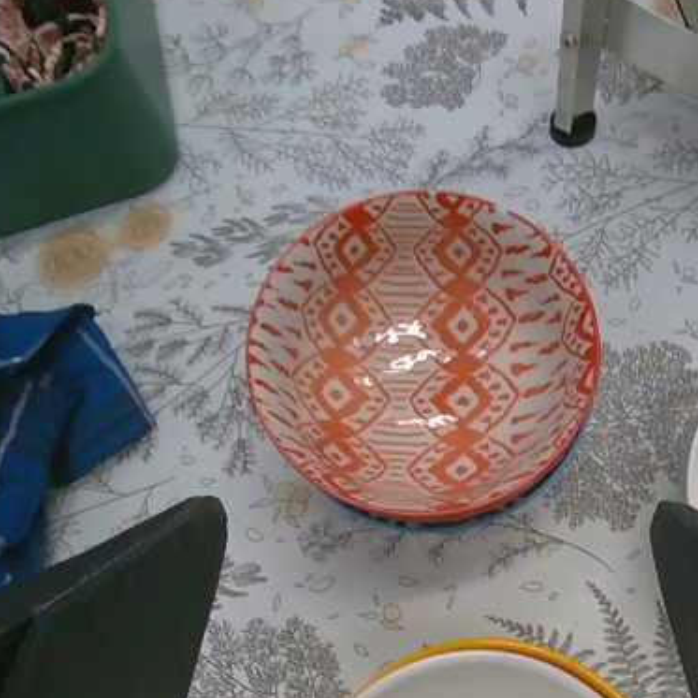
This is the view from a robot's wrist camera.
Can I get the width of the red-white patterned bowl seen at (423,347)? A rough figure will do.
12 centimetres
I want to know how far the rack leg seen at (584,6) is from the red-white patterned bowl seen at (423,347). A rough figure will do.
15 centimetres
